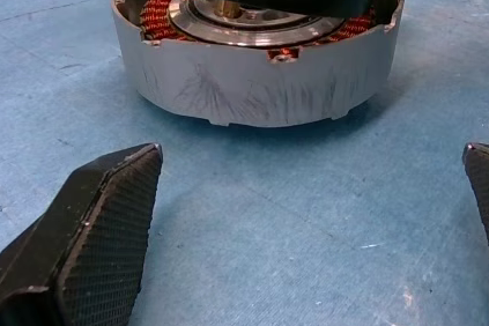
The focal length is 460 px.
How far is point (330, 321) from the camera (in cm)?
9.5
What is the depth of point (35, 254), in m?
0.06
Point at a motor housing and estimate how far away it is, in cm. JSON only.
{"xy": [259, 66], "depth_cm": 11.7}
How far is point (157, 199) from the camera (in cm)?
11.9
